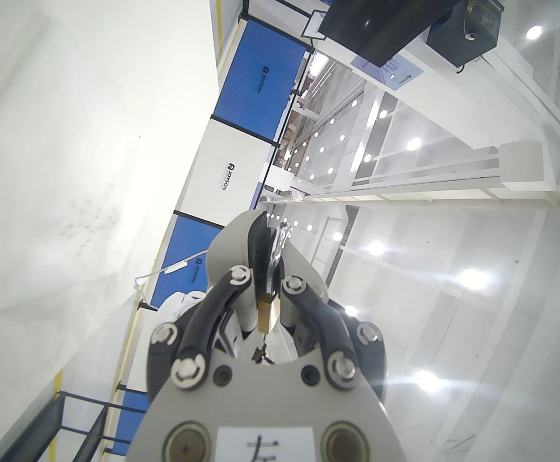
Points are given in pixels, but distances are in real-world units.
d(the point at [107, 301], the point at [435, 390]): 4.75 m
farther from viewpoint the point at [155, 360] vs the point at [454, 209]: The point at [454, 209]
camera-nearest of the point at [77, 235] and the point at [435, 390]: The point at [77, 235]
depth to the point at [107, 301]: 0.37 m
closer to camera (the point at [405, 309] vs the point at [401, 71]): The point at [401, 71]
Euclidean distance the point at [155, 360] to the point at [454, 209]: 4.81 m
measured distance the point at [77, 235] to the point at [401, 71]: 3.80 m
